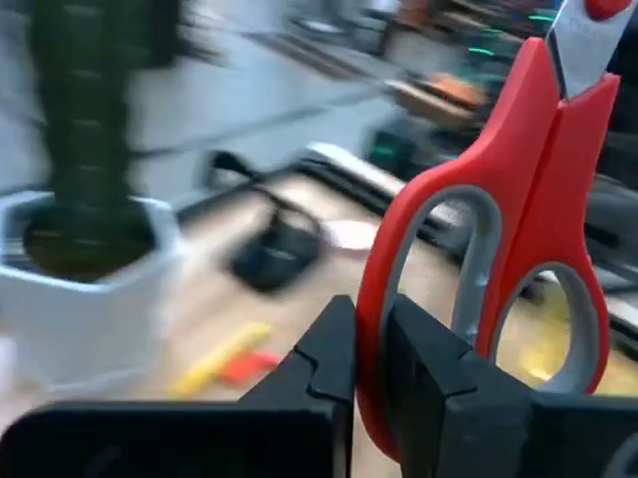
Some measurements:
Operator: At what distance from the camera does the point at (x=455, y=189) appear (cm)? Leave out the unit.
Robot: 9.7
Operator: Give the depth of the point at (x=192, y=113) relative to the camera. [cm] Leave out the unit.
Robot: 300.4
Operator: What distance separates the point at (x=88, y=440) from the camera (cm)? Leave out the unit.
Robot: 3.5
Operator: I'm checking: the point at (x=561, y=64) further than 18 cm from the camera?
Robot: No.
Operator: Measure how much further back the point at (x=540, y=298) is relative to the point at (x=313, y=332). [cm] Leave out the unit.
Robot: 61.8
